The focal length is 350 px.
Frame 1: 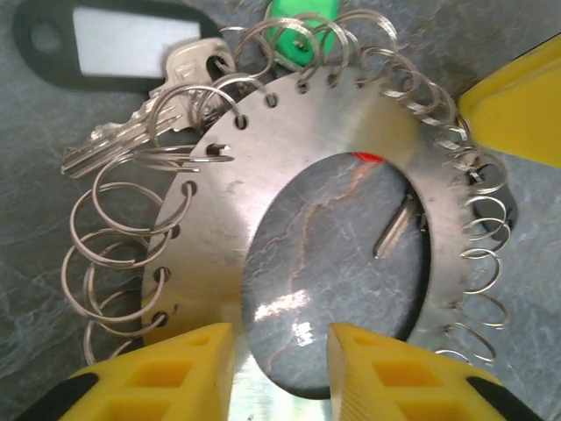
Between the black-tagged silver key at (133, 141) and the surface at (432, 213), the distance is 114 millimetres.
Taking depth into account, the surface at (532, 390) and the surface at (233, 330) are 207 millimetres apart.
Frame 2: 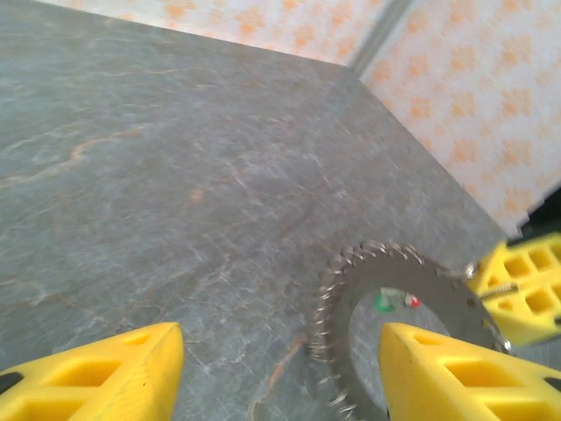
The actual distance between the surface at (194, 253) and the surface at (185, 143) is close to 148 millimetres.
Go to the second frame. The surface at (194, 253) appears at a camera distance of 300 millimetres.
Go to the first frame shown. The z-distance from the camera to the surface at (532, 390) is 203 millimetres.
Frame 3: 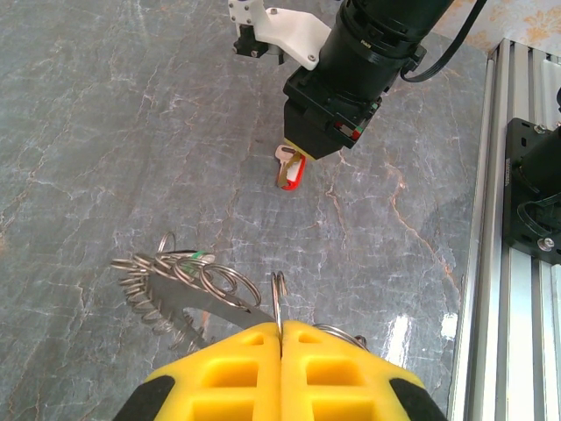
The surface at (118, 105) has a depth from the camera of 354 millimetres.
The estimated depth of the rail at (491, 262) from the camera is 324 millimetres.
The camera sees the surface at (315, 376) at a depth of 73 millimetres.
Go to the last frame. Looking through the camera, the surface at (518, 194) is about 361 millimetres away.
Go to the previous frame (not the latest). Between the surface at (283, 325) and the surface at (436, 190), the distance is 447 millimetres.
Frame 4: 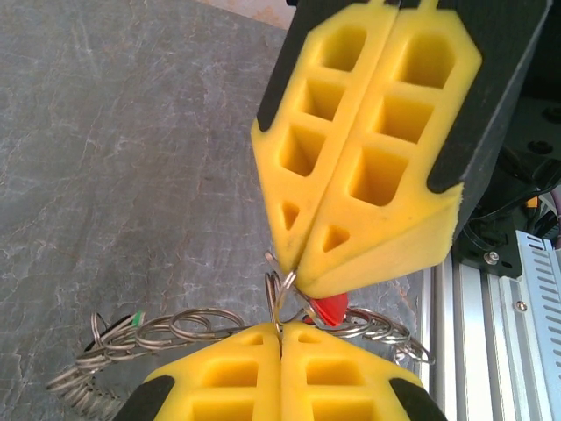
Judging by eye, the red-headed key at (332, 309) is 95 millimetres from the camera.
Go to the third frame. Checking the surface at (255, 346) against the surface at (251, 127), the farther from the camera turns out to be the surface at (251, 127).
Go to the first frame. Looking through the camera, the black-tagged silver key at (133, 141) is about 88 millimetres away.
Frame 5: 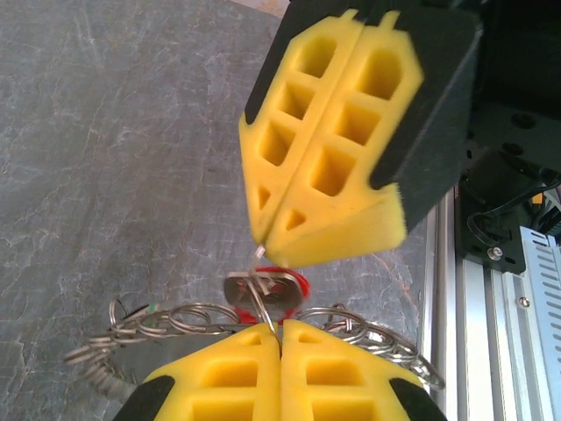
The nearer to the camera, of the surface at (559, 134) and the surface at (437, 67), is the surface at (437, 67).
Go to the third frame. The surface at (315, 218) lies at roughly 318 millimetres from the camera.
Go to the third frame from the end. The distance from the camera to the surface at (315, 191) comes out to 335 millimetres.
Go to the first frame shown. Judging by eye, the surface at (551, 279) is 208 millimetres from the camera.
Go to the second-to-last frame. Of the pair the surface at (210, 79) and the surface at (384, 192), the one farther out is the surface at (210, 79).
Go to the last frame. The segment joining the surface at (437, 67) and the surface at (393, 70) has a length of 11 millimetres.
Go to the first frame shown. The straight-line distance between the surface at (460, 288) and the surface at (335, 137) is 100 millimetres.
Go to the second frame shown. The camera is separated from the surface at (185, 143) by 390 millimetres.
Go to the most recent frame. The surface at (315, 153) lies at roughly 87 millimetres from the camera.
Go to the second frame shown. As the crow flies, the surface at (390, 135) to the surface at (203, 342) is 568 millimetres.
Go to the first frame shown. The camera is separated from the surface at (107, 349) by 88 millimetres.
